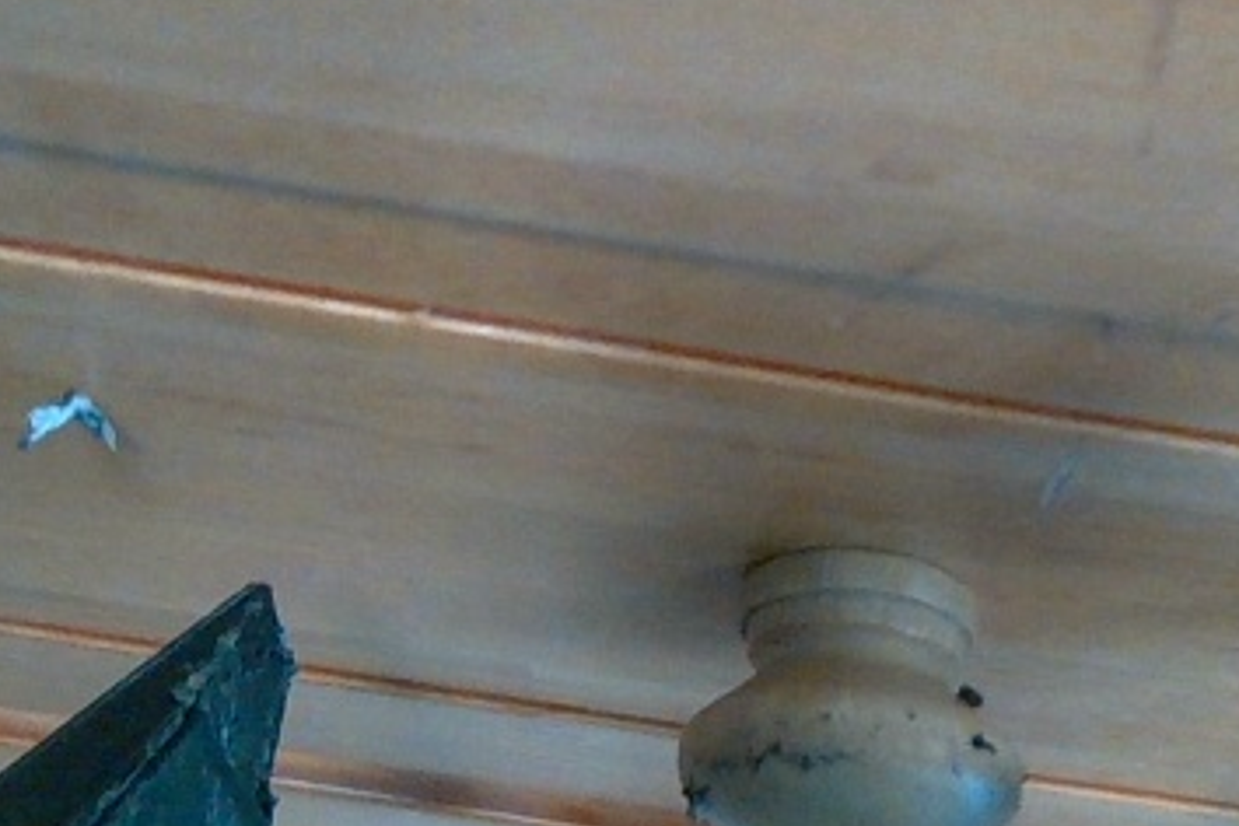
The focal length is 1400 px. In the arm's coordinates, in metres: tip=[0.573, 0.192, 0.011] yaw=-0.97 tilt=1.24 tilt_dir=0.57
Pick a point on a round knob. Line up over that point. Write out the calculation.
Round knob: at (855, 719)
Where the gripper would land: (828, 616)
Error right in the image ≈ 0.001 m
Error up in the image ≈ -0.009 m
Image right, in the arm's axes = (cos(yaw), sin(yaw)) = (cos(-0.97), sin(-0.97)) = (0.565, -0.825)
Image up, in the arm's axes = (-sin(yaw), cos(yaw)) = (0.825, 0.565)
Move = error right × image right + error up × image up = 0.001 × (0.565, -0.825) + (-0.009) × (0.825, 0.565) = (-0.007, -0.006) m
Target = tip + move = (0.573, 0.192) + (-0.007, -0.006) = (0.566, 0.186) m
Distance to move = √((-0.007)² + (-0.006)²) = 0.009 m
Lined up before the move (within 0.02 m)? 0.009 < 0.02, so yes
